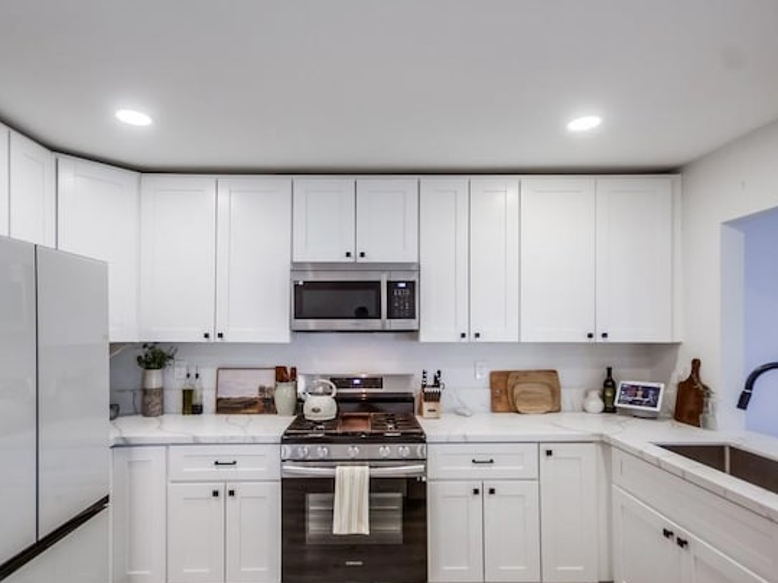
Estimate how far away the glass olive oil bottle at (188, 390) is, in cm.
306.4
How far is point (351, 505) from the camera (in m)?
2.39
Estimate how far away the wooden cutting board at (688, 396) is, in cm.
269.5
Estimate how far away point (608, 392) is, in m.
3.08
